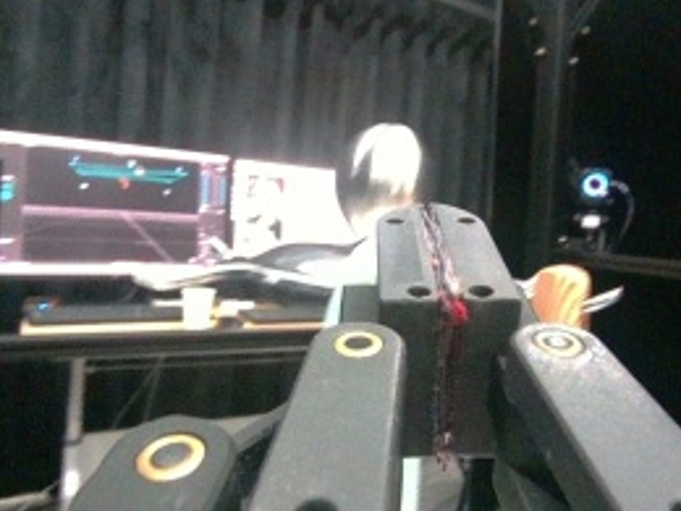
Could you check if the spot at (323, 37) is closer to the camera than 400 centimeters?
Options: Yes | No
Yes
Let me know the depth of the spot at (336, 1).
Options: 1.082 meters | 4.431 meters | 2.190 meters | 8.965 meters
2.190 meters
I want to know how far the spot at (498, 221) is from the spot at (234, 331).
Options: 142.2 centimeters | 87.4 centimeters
87.4 centimeters
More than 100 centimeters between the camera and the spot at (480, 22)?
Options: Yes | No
Yes
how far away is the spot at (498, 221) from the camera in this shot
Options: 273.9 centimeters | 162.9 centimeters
162.9 centimeters
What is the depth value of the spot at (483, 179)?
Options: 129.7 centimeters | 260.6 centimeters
260.6 centimeters
